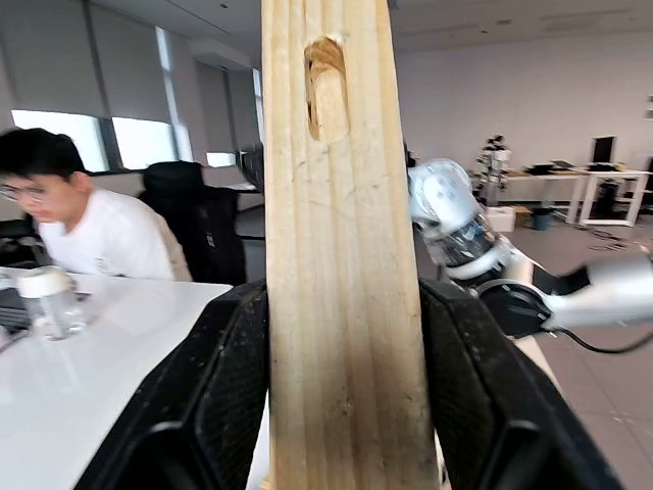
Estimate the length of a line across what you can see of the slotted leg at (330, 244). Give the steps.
Actual span ≈ 3.8 cm
Edge pixels: (267, 246), (412, 243)
Span in pixels = √((412 − 267)² + (246 − 243)²) = 145 px
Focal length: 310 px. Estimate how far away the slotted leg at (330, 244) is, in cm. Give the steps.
Depth = focal length × actual span ÷ span in pixels = 310 × 3.8 ÷ 145 = 8.1 cm
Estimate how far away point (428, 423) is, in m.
0.071
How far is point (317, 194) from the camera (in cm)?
8.1
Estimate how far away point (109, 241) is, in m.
0.974
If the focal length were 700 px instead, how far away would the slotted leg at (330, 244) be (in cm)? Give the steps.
Depth = focal length × actual span ÷ span in pixels = 700 × 3.8 ÷ 145 = 18.3 cm
